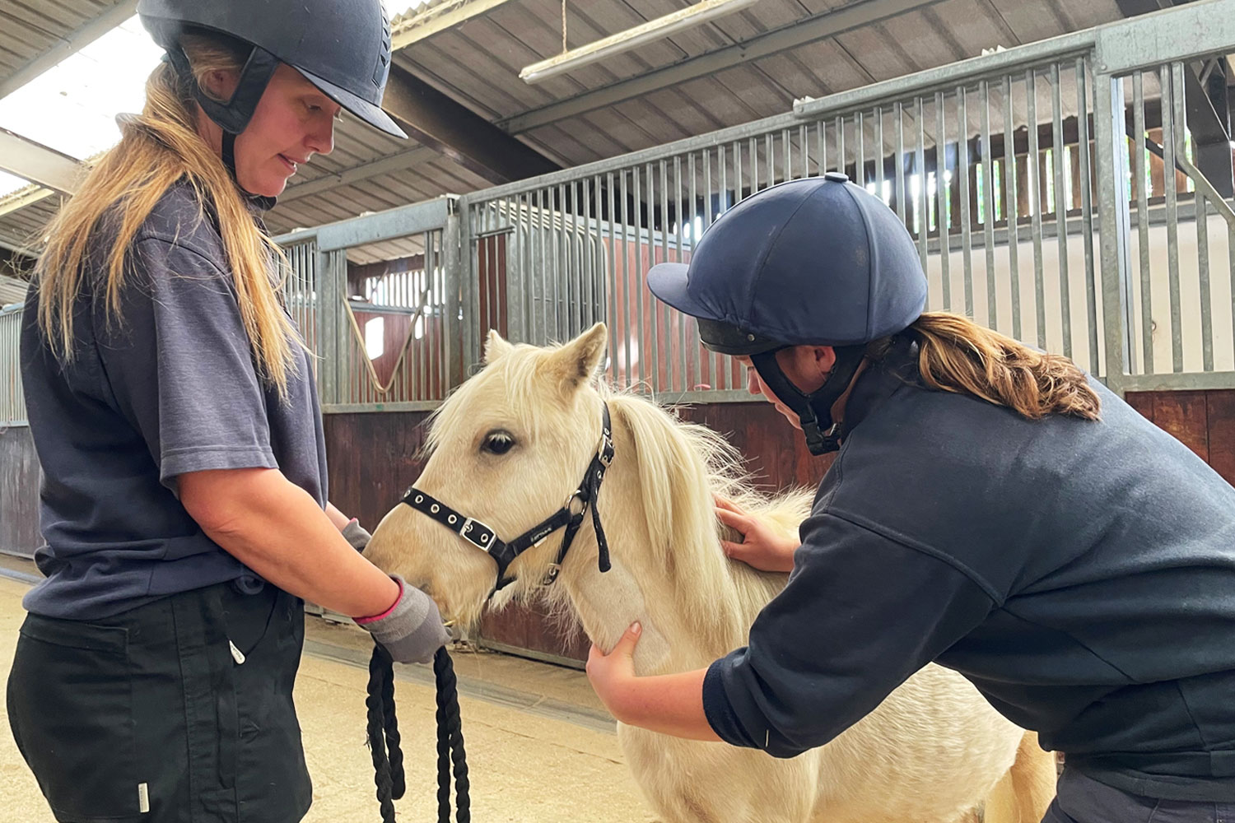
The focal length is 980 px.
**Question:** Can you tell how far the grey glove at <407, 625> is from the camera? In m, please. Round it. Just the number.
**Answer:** 1.19

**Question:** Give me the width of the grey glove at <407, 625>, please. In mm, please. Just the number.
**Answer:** 87

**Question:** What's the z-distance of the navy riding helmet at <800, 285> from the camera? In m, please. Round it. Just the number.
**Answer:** 1.13

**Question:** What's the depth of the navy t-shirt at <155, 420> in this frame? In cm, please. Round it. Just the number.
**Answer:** 104

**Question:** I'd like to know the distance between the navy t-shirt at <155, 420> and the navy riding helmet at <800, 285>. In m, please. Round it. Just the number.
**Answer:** 0.72

